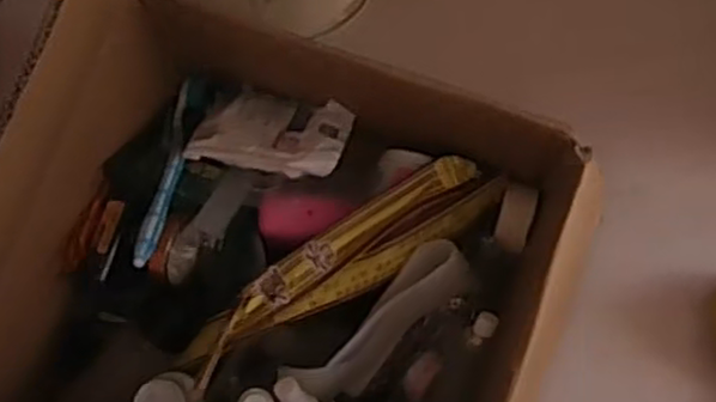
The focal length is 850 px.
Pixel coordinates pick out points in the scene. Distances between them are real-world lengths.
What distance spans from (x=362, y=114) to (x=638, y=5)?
249 mm

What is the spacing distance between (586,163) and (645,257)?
0.712ft

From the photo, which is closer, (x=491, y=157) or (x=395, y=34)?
(x=491, y=157)

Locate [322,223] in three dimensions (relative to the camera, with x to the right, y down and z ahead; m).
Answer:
(-0.022, 0.014, 0.538)

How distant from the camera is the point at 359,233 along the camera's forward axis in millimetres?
524

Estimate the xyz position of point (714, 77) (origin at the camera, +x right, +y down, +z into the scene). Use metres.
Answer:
(0.267, -0.092, 0.647)

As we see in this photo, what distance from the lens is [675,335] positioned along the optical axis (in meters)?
0.564

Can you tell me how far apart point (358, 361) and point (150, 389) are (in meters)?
0.124

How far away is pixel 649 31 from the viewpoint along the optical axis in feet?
2.150

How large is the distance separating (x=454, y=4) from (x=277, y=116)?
182 millimetres

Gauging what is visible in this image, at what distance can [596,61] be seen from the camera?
660mm

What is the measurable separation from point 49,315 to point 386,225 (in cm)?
21.4

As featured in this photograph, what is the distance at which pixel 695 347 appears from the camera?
1.846ft

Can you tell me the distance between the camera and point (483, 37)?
0.659m

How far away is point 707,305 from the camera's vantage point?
1.841 ft

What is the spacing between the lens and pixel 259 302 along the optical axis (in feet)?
1.679

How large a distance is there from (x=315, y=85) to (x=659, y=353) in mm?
290

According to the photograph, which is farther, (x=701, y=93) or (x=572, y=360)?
(x=701, y=93)

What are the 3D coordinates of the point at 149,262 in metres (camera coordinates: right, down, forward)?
(-0.126, 0.037, 0.506)

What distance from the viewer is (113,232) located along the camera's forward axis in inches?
20.68
